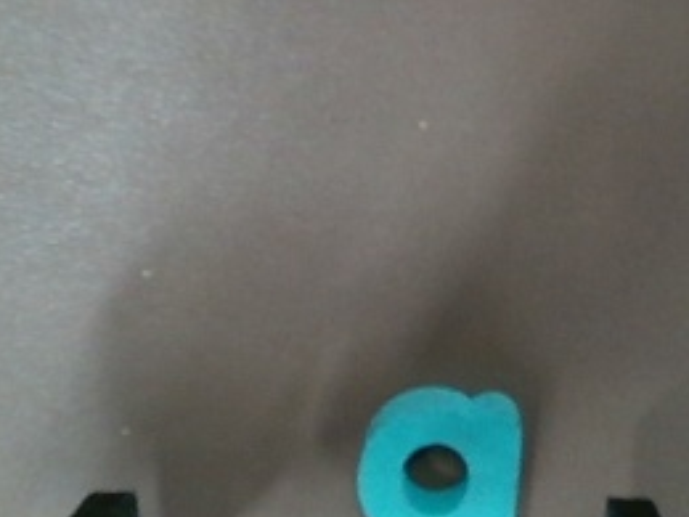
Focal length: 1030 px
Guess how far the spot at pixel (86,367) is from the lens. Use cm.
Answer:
17cm or so.
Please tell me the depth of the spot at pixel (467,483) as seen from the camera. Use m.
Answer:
Its depth is about 0.16m.
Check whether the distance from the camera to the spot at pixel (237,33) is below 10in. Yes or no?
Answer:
yes
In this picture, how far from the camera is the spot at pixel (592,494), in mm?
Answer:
About 166mm from the camera.
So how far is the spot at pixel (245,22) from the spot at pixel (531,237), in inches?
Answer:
About 2in apart.
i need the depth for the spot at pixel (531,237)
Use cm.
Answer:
Roughly 16cm from the viewpoint.
